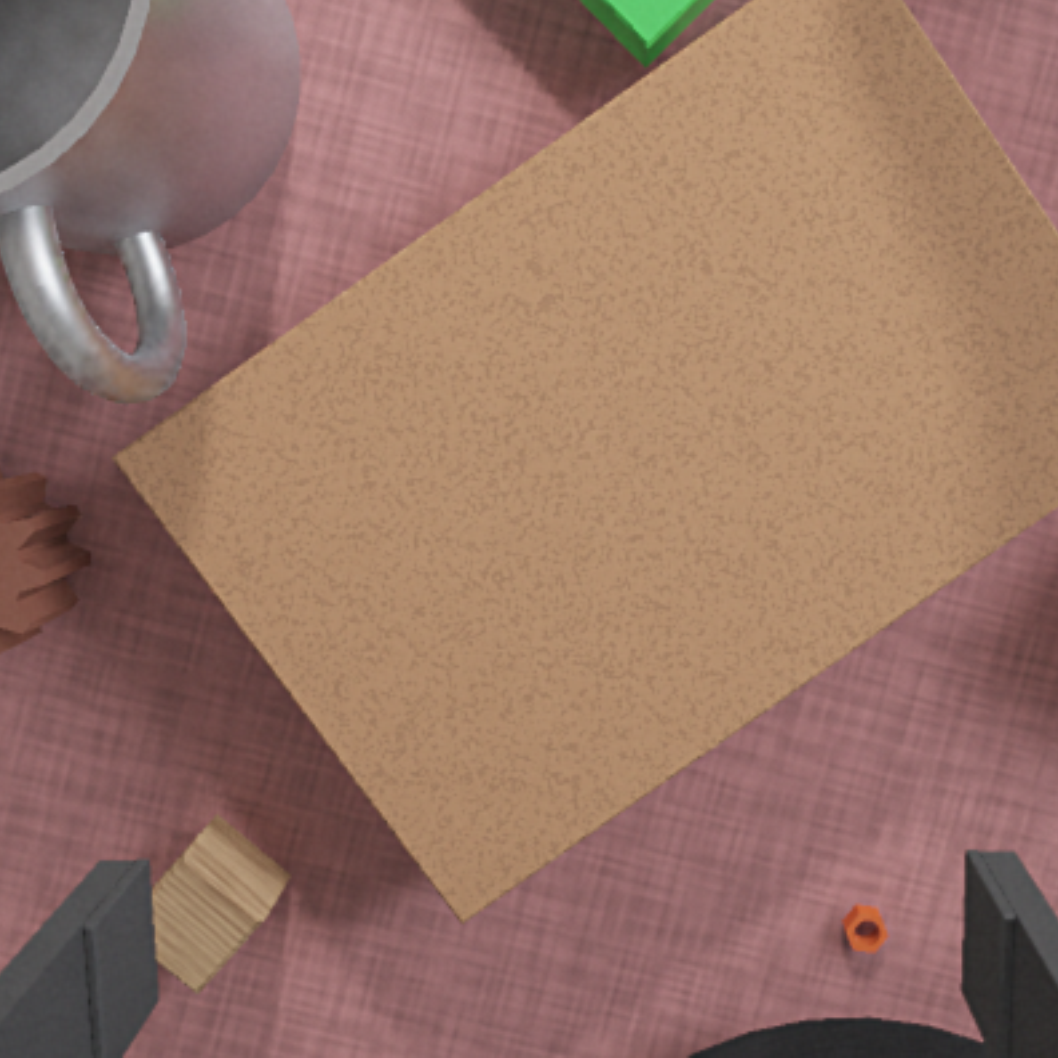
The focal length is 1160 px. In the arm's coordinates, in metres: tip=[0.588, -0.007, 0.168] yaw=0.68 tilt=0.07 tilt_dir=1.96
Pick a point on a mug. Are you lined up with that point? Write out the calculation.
Mug: at (9, 28)
Spot straight below the gripper: (580, 677)
Gap right in the image ≈ -0.134 m
Gap up in the image ≈ 0.147 m
Image right, in the arm's axes = (cos(yaw), sin(yaw)) = (cos(0.68), sin(0.68)) = (0.778, 0.629)
Image up, in the arm's axes = (-sin(yaw), cos(yaw)) = (-0.629, 0.778)
Move = gap right × image right + gap up × image up = -0.134 × (0.778, 0.629) + 0.147 × (-0.629, 0.778) = (-0.197, 0.030) m
New position = tip + move = (0.588, -0.007) + (-0.197, 0.030) = (0.391, 0.023) m
Length of the move = √((-0.197)² + 0.030²) = 0.199 m
Lined up (within 0.02 m)? 0.199 ≥ 0.02, so no
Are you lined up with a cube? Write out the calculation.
Cube: at (212, 901)
Spot straight below the gripper: (580, 677)
Gap right in the image ≈ -0.086 m
Gap up in the image ≈ -0.055 m
Image right, in the arm's axes = (cos(yaw), sin(yaw)) = (cos(0.68), sin(0.68)) = (0.778, 0.629)
Image up, in the arm's axes = (-sin(yaw), cos(yaw)) = (-0.629, 0.778)
Move = gap right × image right + gap up × image up = -0.086 × (0.778, 0.629) + (-0.055) × (-0.629, 0.778) = (-0.032, -0.097) m
New position = tip + move = (0.588, -0.007) + (-0.032, -0.097) = (0.556, -0.104) m
Length of the move = √((-0.032)² + (-0.097)²) = 0.102 m
Lined up (within 0.02 m)? 0.102 ≥ 0.02, so no
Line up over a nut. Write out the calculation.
Nut: at (856, 920)
Spot straight below the gripper: (580, 677)
Gap right in the image ≈ 0.068 m
Gap up in the image ≈ -0.073 m
Image right, in the arm's axes = (cos(yaw), sin(yaw)) = (cos(0.68), sin(0.68)) = (0.778, 0.629)
Image up, in the arm's axes = (-sin(yaw), cos(yaw)) = (-0.629, 0.778)
Move = gap right × image right + gap up × image up = 0.068 × (0.778, 0.629) + (-0.073) × (-0.629, 0.778) = (0.099, -0.014) m
New position = tip + move = (0.588, -0.007) + (0.099, -0.014) = (0.687, -0.021) m
Length of the move = √(0.099² + (-0.014)²) = 0.100 m
Lined up to begin with (within 0.02 m)? 0.100 ≥ 0.02, so no
